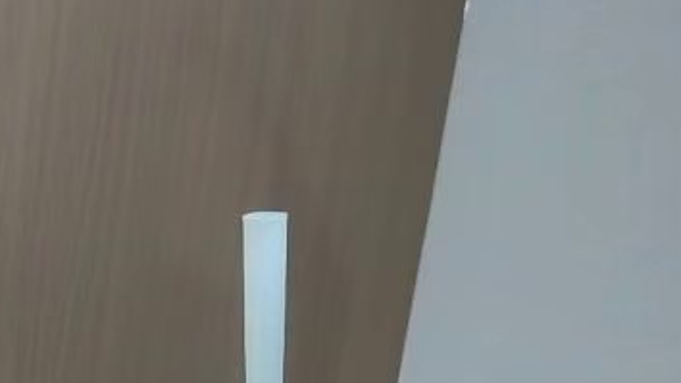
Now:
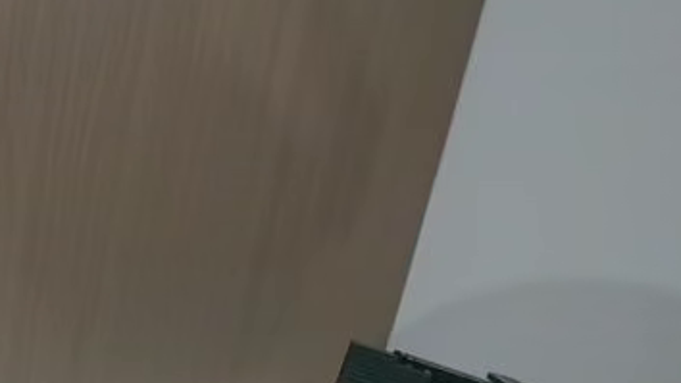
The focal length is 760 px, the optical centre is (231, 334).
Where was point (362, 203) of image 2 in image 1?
[334, 363]
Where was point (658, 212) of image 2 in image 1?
[620, 354]
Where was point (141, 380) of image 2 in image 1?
out of view
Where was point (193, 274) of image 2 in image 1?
out of view
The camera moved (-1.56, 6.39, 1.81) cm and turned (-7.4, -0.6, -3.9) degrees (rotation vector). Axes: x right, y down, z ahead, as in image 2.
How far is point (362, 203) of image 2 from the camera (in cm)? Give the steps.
Same point in image 1: (334, 363)
Lens distortion: small
Without the rotation = (334, 363) rotated by (7.4, 0.6, 3.9) degrees = (344, 272)
Parallax in y = 272 - 203 = 69 px
Pixels from centre = 272 - 334 = -62 px
Depth = (focal length × move down - pixels from centre × move ahead) / parallax = (760 × 6.39 - (-62) × 1.81) / 69 = (4856.4 - (-112.22)) / 69 = 4968.62 / 69 = 72.0 cm
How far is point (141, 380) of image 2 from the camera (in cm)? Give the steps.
Same point in image 1: out of view, so can't triangulate
Depth ≈ 56.4 cm
